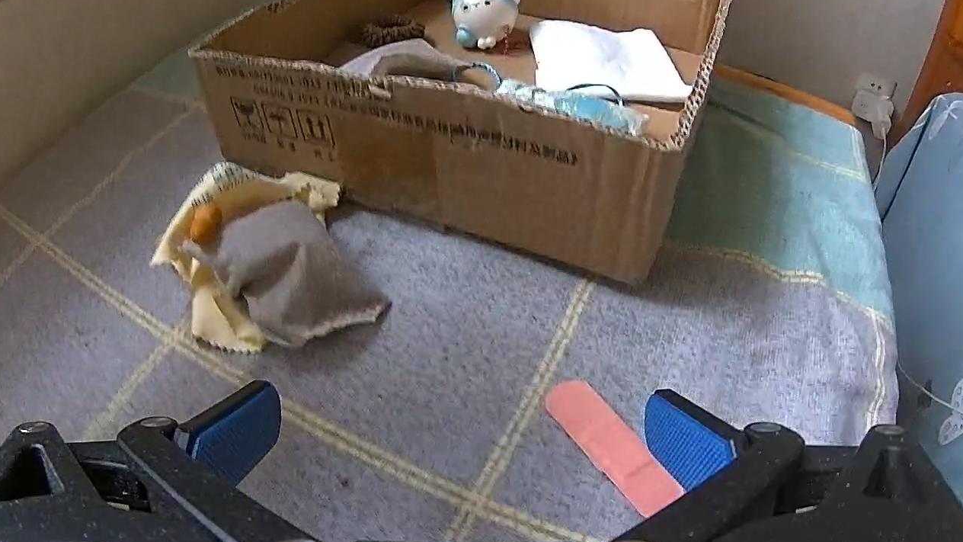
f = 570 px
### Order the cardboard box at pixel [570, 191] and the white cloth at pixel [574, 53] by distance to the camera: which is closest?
The cardboard box is closer.

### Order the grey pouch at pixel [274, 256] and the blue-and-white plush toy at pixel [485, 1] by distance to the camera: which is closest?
The grey pouch is closer.

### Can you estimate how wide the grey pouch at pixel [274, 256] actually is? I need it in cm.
Around 4.9 centimeters across.

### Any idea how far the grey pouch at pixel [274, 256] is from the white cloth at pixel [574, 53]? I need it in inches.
roughly 9.3 inches

